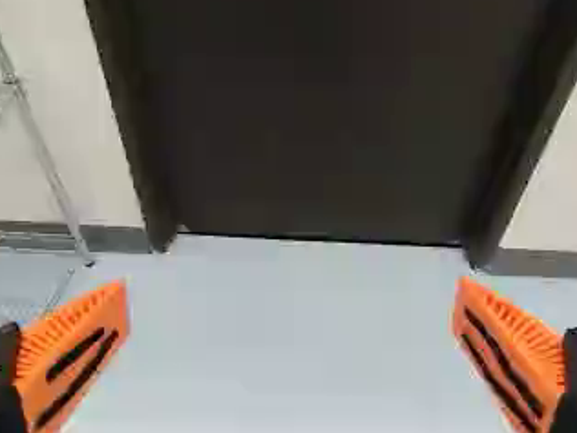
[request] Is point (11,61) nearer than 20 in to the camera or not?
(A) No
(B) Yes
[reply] A
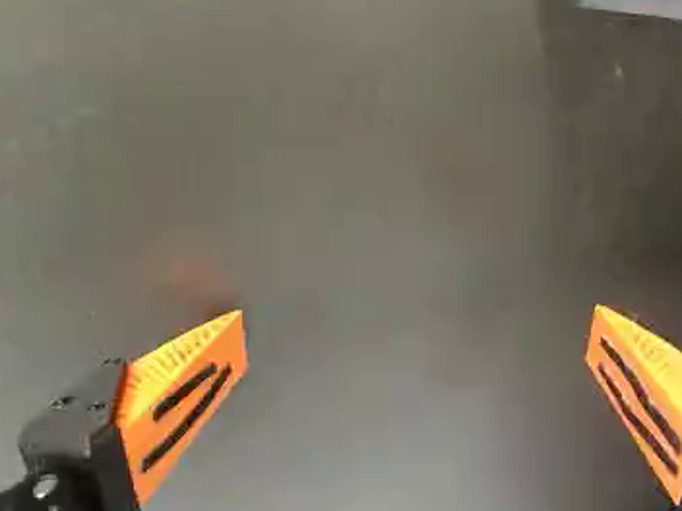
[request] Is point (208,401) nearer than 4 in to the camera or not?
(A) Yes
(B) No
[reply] B
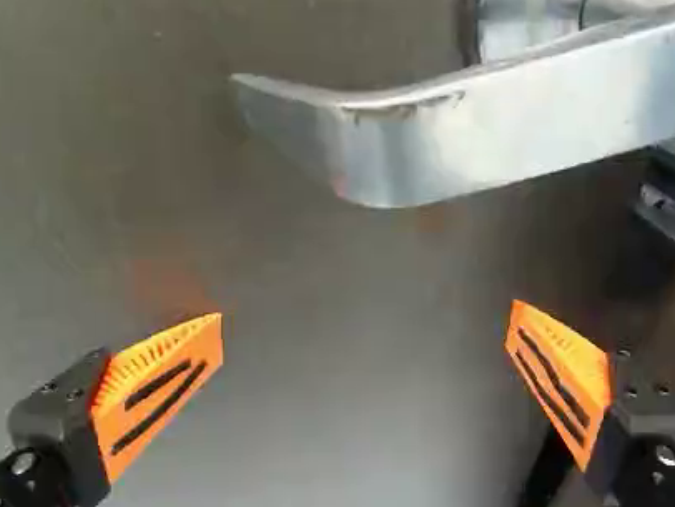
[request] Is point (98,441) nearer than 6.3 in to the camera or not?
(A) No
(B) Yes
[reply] B
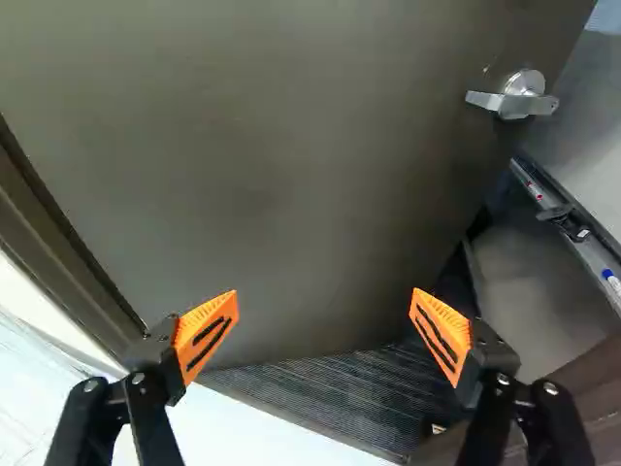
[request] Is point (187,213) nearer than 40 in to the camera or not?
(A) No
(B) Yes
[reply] B
